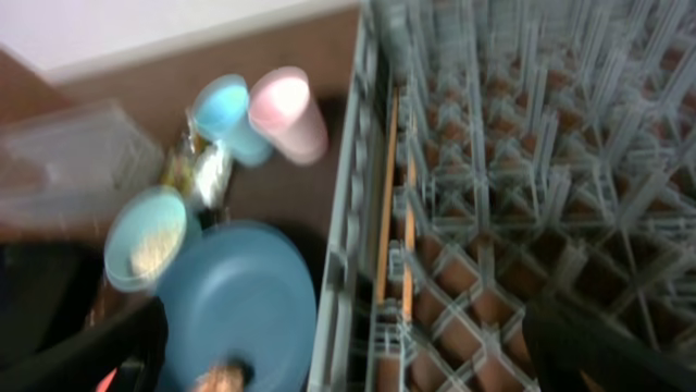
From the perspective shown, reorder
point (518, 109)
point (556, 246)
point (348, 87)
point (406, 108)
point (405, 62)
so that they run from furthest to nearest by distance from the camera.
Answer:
1. point (348, 87)
2. point (405, 62)
3. point (406, 108)
4. point (518, 109)
5. point (556, 246)

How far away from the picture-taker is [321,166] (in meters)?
0.436

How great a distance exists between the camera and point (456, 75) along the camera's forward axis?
1.343 ft

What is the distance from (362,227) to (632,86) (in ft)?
0.937

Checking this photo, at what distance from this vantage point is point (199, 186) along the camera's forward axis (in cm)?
46.7

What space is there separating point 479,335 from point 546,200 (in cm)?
12.4

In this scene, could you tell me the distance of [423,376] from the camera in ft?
0.946

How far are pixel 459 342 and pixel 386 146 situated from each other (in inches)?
8.18

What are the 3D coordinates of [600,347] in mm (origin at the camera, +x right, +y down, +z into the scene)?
(49, 29, 67)

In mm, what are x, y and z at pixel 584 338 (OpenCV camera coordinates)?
(49, 29, 71)

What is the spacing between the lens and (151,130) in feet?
2.018

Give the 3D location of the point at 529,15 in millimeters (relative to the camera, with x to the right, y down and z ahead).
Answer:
(207, -201, 394)

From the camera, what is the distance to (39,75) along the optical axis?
870 millimetres

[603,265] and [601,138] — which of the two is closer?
[603,265]

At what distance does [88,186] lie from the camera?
17.37 inches

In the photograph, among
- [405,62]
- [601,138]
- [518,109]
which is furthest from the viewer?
[405,62]

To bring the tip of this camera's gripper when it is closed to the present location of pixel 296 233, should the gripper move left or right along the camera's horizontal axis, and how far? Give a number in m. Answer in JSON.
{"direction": "left", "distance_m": 0.055}

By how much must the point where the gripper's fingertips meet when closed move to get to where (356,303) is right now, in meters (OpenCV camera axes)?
(0.010, 0.055, 0.195)

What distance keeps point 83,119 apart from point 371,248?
1.592 ft

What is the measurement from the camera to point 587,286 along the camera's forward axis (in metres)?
0.272

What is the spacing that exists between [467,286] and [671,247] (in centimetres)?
15.0

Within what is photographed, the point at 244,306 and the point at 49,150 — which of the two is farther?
the point at 49,150

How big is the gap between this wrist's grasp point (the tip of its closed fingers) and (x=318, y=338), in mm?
158

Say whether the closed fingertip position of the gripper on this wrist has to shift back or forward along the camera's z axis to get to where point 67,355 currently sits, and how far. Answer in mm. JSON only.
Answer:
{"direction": "back", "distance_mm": 32}

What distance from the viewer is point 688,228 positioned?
0.263 meters

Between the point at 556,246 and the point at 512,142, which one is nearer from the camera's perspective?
the point at 556,246

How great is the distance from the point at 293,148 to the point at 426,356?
25.7cm
